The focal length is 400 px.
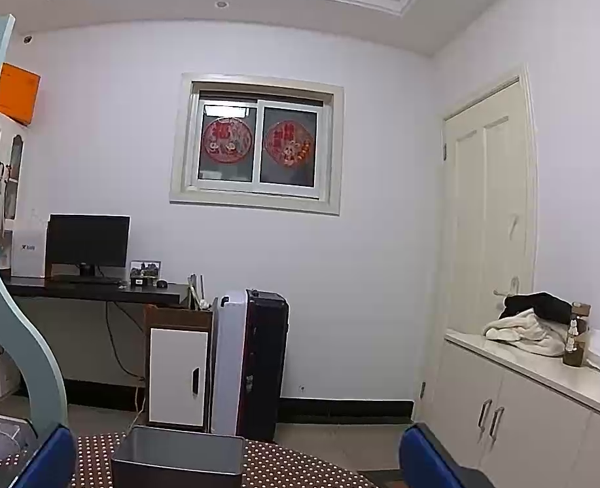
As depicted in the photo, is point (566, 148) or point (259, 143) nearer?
point (566, 148)

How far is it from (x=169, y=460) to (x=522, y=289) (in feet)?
5.442

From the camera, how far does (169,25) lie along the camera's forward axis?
2.307 metres

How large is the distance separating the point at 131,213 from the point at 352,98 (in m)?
1.545

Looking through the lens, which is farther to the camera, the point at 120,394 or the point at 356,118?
the point at 356,118

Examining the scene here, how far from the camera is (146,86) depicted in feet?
7.482

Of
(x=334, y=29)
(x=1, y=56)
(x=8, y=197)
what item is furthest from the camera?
(x=334, y=29)

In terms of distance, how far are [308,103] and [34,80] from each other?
173.9 centimetres

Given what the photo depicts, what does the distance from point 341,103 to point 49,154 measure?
1.843 m

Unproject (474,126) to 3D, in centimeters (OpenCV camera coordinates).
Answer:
(100.6, -69.7, 211.2)

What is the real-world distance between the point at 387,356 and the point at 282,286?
805mm

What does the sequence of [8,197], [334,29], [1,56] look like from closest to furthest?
[1,56]
[8,197]
[334,29]

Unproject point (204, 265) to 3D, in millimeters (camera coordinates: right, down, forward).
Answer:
(-549, 120, 2299)

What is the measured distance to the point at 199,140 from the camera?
7.948ft

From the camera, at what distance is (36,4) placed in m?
1.819

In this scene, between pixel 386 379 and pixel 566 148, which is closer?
pixel 566 148

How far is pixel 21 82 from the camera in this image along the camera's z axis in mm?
1882

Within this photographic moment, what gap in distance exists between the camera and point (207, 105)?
2435 mm

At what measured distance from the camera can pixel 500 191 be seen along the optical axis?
1.852 m

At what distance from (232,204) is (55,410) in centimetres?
169.4

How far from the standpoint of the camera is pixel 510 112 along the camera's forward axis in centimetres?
176.5

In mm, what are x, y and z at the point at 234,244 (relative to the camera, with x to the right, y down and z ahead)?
(-377, -2, 2338)

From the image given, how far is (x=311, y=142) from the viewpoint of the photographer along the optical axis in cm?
253.0
